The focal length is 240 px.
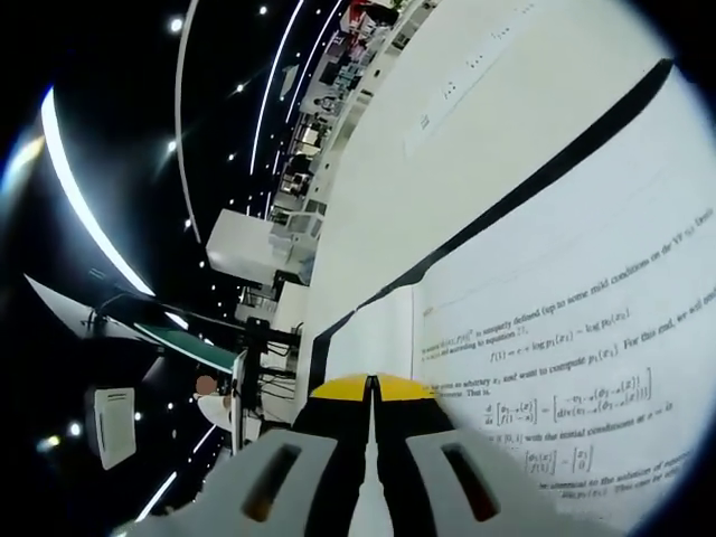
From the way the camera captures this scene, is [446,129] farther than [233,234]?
No

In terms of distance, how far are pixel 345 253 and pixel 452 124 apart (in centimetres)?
23.4

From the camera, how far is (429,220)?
0.153 m

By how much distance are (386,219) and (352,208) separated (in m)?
0.164

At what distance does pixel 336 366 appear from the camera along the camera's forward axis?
240 mm

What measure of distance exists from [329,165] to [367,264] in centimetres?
237.2

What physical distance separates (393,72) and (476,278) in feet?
2.146

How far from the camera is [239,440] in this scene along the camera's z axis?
336 millimetres

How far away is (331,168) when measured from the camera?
2.301 meters

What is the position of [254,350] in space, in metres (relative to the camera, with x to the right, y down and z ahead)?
(-0.256, 0.175, 0.473)

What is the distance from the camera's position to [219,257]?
13.017 feet

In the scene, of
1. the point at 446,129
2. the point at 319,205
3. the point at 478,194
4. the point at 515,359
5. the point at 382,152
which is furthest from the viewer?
the point at 319,205

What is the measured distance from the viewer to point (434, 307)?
0.107 metres

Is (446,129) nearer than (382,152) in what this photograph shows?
Yes

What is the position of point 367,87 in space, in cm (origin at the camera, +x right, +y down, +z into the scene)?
(0.1, -161.6, 158.9)

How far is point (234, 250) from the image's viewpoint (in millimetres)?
3908

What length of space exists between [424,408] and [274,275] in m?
4.595

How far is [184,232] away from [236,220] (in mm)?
1267

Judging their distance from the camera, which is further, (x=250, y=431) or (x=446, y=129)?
(x=250, y=431)

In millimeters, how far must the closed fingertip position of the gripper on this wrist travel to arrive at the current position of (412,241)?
99

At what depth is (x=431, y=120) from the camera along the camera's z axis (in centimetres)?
18.5

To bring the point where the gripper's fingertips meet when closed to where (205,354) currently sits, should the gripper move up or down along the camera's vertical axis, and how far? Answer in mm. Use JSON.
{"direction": "down", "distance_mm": 98}

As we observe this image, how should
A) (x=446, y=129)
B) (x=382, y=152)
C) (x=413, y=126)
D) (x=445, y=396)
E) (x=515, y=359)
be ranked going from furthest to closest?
(x=382, y=152) > (x=413, y=126) > (x=446, y=129) > (x=445, y=396) > (x=515, y=359)

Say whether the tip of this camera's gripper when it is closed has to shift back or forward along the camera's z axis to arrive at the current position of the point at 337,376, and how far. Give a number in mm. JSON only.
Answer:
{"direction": "forward", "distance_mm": 104}

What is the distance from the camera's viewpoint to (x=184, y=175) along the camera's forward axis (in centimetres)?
230.6

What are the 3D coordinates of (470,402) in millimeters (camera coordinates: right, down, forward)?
(37, 46, 70)

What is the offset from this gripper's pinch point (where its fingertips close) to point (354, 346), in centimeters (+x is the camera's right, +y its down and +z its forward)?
(-1.6, 0.3, 7.8)
